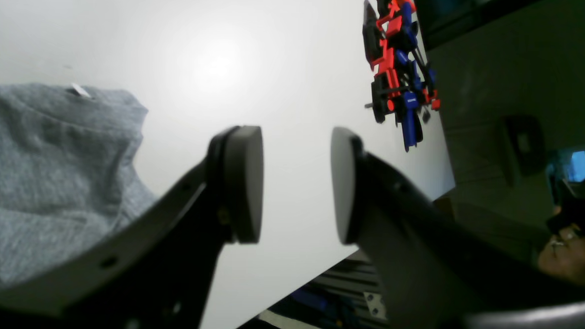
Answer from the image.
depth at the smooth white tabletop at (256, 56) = 14.0 in
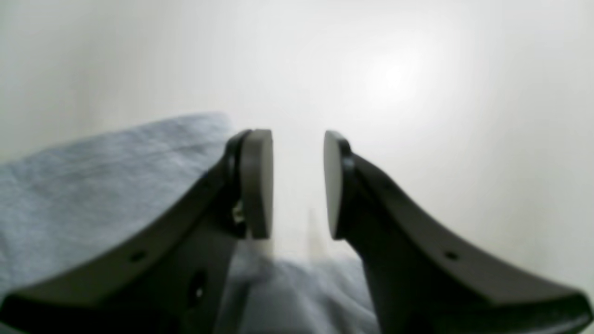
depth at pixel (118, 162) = 5.8 in
